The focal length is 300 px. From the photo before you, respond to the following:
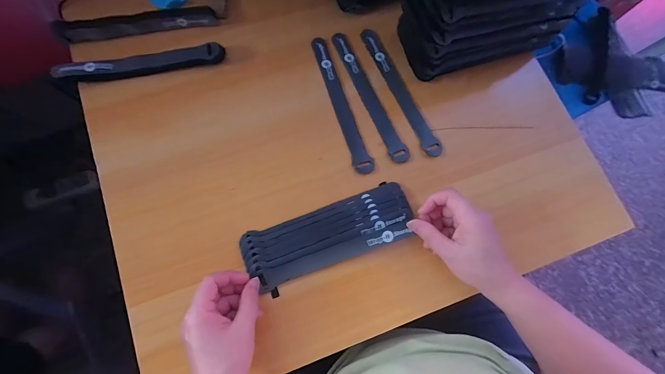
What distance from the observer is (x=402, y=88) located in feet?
1.328

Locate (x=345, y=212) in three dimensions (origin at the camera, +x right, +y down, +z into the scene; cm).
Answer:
(1.6, 3.1, 35.3)

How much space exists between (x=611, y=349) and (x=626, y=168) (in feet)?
3.567

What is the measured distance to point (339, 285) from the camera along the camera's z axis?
0.342 meters

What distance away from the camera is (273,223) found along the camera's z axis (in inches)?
13.86

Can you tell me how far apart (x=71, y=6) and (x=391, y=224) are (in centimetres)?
56.2

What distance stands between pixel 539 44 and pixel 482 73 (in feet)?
0.300

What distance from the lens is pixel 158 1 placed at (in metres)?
0.444

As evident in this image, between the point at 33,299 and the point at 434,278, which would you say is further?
the point at 33,299

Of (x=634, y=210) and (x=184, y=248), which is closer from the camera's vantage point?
(x=184, y=248)

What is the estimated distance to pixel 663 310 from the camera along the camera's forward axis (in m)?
0.966

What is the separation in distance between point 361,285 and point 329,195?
0.363 feet

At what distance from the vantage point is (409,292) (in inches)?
12.88

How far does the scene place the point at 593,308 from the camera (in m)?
0.891

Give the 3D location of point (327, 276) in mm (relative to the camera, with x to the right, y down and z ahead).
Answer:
(-6, 104, 344)

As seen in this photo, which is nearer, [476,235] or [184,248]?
[476,235]

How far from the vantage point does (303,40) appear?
0.424 meters

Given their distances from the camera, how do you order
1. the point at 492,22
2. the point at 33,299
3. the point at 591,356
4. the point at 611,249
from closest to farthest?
the point at 591,356 < the point at 492,22 < the point at 33,299 < the point at 611,249

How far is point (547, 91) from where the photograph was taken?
1.364ft

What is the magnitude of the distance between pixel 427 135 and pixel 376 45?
15.4 cm

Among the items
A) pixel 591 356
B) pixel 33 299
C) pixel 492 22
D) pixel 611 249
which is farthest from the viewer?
pixel 611 249

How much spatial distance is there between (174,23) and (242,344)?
42.9 centimetres

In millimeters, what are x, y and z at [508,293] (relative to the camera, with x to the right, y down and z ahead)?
(176, 107, 296)
